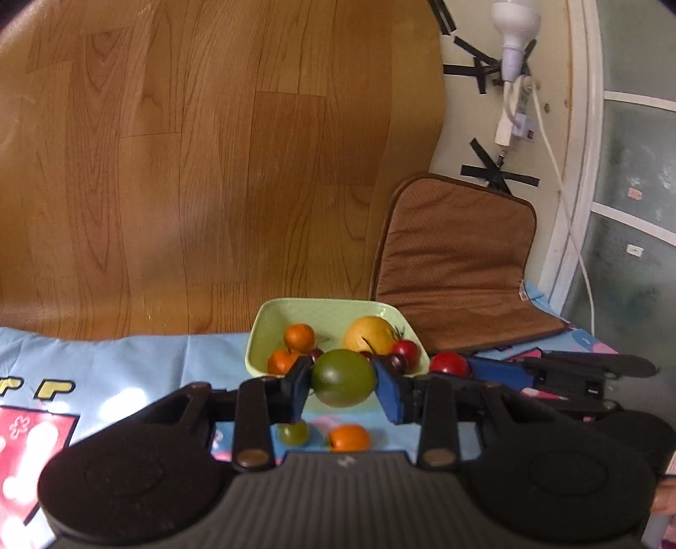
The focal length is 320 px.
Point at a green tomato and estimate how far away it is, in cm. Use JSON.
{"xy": [343, 378], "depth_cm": 13.3}
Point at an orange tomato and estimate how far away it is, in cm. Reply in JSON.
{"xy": [346, 437], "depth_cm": 23.0}
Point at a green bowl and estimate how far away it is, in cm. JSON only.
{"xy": [329, 317], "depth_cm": 41.0}
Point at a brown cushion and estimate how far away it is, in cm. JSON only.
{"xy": [454, 248], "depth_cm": 51.4}
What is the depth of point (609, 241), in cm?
50.8
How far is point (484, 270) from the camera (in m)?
0.568
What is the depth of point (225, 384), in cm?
30.1
